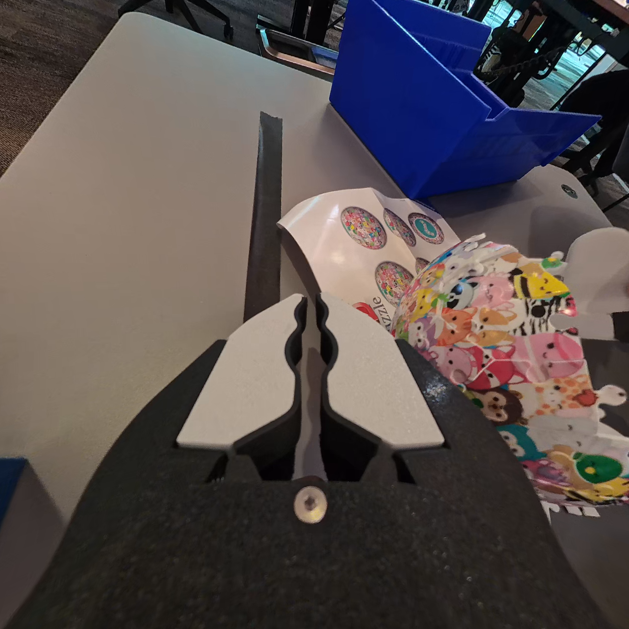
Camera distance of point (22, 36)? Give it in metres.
1.194

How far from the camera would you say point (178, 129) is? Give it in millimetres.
247

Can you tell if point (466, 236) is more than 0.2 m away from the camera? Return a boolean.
True

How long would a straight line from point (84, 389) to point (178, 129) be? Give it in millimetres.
234

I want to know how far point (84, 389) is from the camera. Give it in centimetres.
13.6

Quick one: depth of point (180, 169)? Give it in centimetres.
22.5

